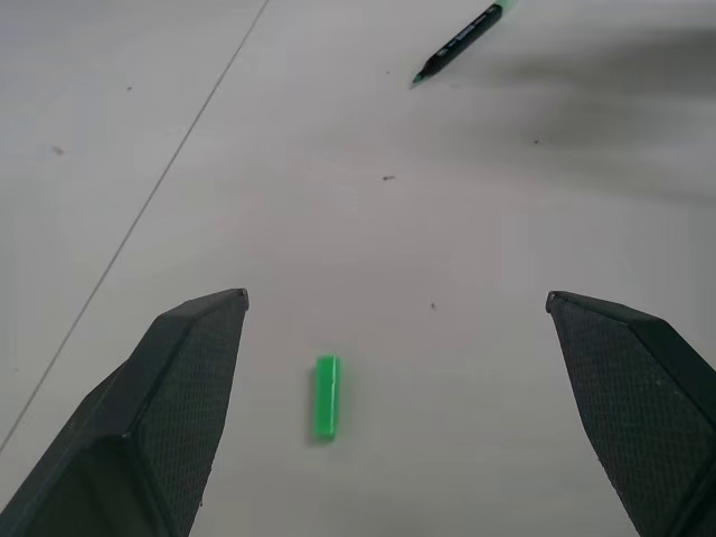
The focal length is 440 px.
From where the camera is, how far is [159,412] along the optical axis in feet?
0.20

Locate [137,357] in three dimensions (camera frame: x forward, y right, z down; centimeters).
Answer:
(6.6, -3.3, 1.3)

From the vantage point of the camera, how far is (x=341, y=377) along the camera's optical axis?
0.623ft

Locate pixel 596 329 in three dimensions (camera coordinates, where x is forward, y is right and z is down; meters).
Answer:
(0.084, 0.046, 0.011)

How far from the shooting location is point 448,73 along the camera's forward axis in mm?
298

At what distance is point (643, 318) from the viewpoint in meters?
0.07

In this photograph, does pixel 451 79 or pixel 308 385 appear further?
pixel 451 79

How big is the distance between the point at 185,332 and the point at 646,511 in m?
0.08

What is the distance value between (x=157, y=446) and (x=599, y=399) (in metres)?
0.08

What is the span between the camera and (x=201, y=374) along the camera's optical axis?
0.248 feet

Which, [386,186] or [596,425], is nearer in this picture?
[596,425]

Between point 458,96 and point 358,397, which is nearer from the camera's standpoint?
point 358,397

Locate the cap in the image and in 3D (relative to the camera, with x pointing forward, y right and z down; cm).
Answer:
[326, 397], at (17.5, -1.3, 5.0)

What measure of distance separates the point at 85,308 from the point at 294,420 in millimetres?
143

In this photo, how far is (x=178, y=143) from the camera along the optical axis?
11.72 inches

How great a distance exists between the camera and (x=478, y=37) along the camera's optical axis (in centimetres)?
30.6

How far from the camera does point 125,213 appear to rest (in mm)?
271
